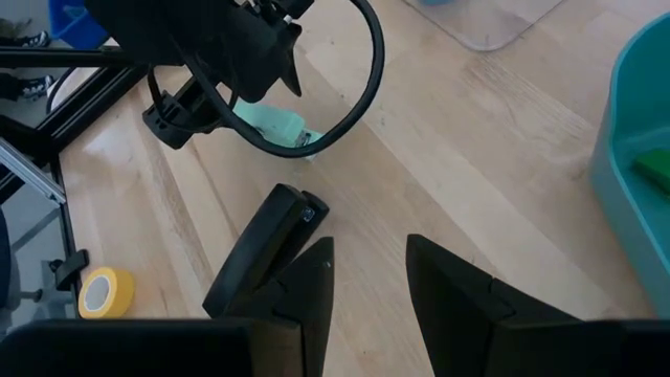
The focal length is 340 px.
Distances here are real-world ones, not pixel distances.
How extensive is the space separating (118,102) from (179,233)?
30.3cm

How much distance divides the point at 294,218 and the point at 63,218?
1.404 feet

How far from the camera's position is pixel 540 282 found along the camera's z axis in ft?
0.86

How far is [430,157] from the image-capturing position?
328mm

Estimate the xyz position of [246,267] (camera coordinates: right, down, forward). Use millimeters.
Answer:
(-81, 70, 306)

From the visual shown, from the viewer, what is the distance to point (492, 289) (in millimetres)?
68

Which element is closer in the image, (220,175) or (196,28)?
(196,28)

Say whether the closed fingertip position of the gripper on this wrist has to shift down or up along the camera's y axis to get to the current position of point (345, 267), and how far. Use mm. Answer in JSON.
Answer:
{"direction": "down", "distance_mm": 55}

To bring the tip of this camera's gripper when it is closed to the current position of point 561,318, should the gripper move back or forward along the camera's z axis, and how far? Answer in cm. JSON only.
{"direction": "back", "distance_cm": 5.1}

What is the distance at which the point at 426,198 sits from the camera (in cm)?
31.6

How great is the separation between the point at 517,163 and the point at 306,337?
11.52 inches

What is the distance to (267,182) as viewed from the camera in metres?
0.39

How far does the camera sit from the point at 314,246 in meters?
0.10

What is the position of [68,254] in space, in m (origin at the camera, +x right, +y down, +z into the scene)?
(-0.381, 0.092, 0.477)

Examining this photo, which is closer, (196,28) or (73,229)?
(196,28)

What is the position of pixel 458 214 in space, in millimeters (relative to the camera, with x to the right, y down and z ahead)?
(109, 21, 301)

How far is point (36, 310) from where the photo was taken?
45.8 cm

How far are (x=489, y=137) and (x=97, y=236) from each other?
0.51 meters

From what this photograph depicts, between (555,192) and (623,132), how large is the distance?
2.58 inches

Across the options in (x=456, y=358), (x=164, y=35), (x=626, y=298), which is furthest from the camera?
(x=626, y=298)

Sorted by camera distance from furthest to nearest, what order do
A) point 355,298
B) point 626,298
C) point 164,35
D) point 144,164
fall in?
point 144,164 → point 355,298 → point 626,298 → point 164,35

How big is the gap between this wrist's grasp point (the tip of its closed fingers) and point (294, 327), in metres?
0.06

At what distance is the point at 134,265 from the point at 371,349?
0.32m

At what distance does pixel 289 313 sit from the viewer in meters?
0.06

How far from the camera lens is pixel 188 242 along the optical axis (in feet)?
1.33

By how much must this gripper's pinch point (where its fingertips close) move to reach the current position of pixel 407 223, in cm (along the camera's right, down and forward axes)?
(5.6, 1.2, 20.6)

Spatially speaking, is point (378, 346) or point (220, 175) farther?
point (220, 175)
